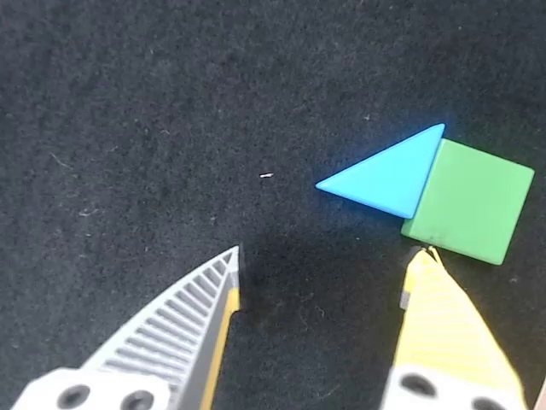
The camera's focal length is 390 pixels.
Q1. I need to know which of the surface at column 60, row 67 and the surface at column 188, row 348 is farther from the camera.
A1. The surface at column 60, row 67.

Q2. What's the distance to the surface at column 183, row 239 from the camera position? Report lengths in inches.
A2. 5.3in.

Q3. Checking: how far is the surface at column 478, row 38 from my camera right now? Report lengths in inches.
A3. 5.3in.

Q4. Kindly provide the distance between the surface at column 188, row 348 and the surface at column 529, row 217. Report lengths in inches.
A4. 5.0in.

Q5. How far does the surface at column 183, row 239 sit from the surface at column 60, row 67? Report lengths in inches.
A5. 2.7in.

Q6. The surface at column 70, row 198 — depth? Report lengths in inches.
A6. 5.2in.

